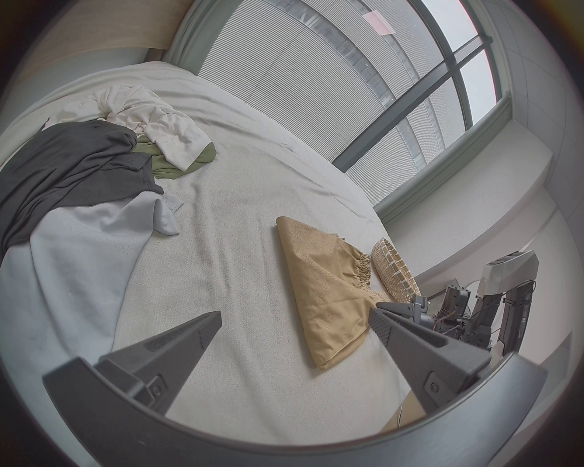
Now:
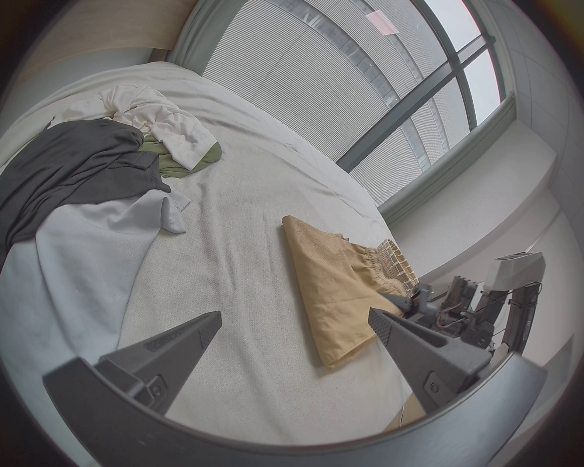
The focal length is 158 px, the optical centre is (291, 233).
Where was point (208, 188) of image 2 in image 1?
[202, 189]
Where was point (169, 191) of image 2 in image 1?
[162, 192]
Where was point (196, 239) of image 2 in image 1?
[189, 240]
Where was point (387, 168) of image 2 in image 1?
[383, 168]
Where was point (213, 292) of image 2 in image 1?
[207, 294]
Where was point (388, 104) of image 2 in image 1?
[384, 104]
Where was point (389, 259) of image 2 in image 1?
[384, 259]
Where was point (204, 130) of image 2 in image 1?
[198, 130]
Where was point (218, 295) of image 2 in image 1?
[212, 297]
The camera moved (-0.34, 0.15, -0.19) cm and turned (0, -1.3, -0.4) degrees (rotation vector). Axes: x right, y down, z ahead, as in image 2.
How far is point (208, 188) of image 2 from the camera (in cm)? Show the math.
In image 1: (202, 189)
Lens distortion: too large to triangulate
Estimated depth ≈ 24.8 cm
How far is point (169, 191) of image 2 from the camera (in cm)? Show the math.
In image 1: (162, 192)
Lens distortion: too large to triangulate
Estimated depth ≈ 16.6 cm
